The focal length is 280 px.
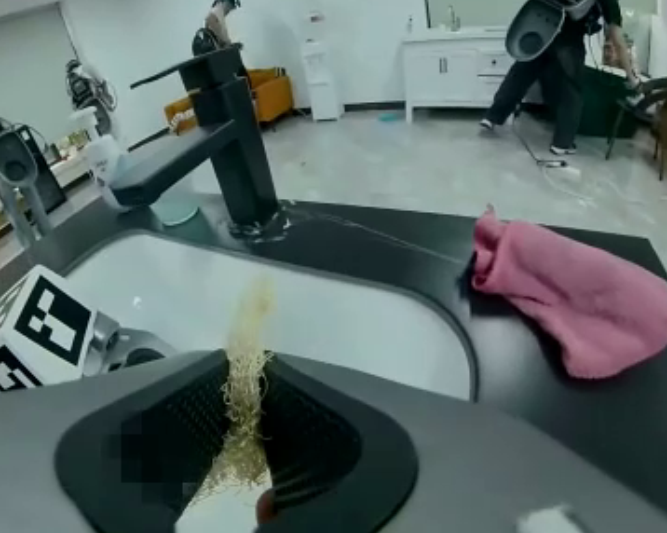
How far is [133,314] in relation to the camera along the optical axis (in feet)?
0.800

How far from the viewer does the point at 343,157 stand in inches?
86.74

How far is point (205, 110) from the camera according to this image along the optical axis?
196 millimetres

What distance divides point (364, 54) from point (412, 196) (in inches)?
78.64

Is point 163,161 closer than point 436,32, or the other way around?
point 163,161

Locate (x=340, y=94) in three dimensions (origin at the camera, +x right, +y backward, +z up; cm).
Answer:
(16.5, -295.3, 196.7)

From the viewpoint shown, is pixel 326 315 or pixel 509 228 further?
pixel 326 315

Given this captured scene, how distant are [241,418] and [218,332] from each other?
15.0cm

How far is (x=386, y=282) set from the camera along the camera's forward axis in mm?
239

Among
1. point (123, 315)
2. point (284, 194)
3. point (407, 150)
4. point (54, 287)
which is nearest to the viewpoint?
point (54, 287)

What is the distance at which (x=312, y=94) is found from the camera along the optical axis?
2.795 meters

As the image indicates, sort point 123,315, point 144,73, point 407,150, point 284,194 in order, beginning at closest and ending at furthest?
point 123,315 → point 284,194 → point 407,150 → point 144,73

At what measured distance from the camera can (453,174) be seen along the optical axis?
1864 millimetres

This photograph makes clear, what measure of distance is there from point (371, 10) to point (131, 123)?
3.815 m

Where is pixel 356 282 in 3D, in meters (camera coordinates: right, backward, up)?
(0.020, -0.249, -0.014)

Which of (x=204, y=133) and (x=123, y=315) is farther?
(x=123, y=315)

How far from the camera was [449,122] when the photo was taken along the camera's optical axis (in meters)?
2.507

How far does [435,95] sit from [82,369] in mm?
3009

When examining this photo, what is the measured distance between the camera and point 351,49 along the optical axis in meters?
2.570

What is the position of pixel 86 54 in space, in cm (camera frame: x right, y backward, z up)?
(-330.9, -223.0, 294.2)

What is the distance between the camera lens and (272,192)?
0.285m

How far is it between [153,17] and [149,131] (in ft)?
6.095

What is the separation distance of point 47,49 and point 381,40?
4.330 metres
